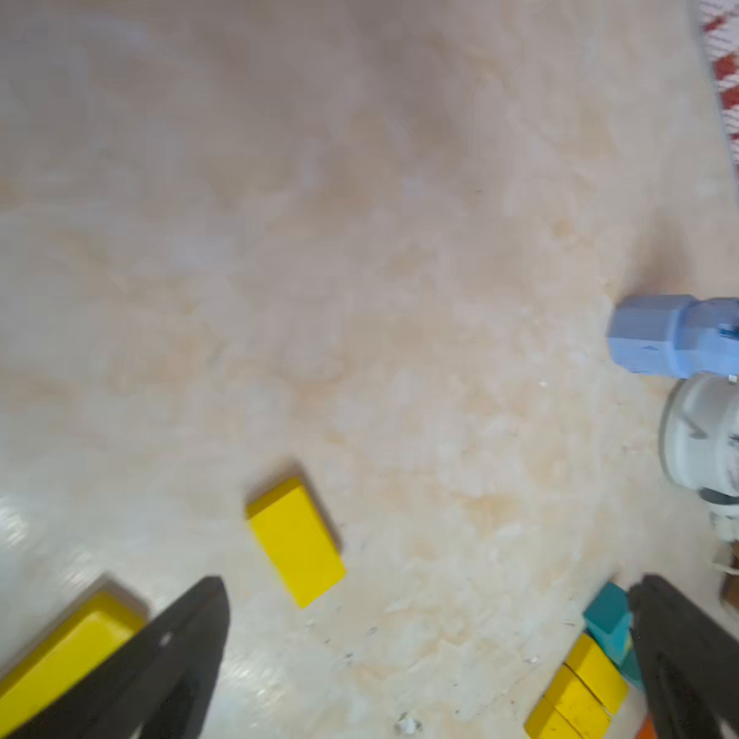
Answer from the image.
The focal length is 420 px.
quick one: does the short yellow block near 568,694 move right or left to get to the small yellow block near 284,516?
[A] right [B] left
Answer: [B] left
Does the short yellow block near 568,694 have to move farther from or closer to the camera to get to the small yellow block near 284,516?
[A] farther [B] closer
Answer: [B] closer
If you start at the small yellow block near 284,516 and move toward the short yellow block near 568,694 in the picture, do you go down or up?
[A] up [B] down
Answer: [B] down
